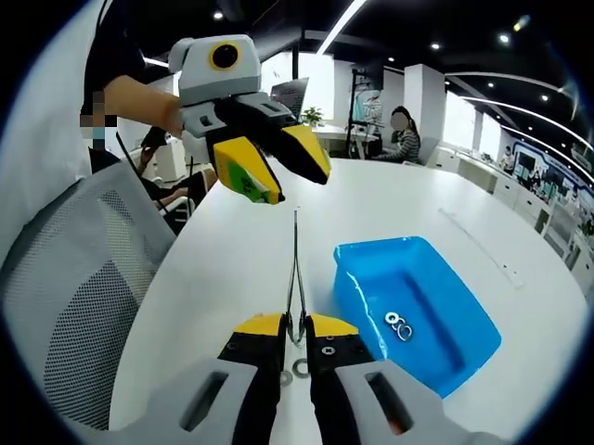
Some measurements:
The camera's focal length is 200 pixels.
Which one is closer up, point (409, 337) or point (277, 222)? Reply in plain English.
=> Depth-wise, of point (409, 337) and point (277, 222), the nearer is point (409, 337).
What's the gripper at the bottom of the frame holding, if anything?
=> Metal tweezers
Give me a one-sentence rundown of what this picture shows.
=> A gripper with metal tweezers is over a white table with a few metal rings and a blue bin, with a second yellow-tipped gripper nearby and an office in the background.
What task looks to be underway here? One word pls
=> Sorting
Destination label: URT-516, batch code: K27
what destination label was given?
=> URT-516
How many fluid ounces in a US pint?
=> 16 fluid ounces
